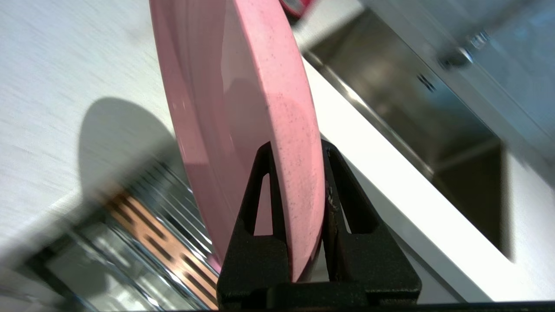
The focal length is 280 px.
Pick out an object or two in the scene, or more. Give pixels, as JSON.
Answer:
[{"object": "wooden strip", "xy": [161, 242]}]

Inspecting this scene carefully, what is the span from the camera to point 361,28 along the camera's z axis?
763 millimetres

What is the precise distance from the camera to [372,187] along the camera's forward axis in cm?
43.4

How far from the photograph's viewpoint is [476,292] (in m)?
0.42

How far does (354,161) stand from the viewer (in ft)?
1.43

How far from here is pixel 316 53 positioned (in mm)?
621
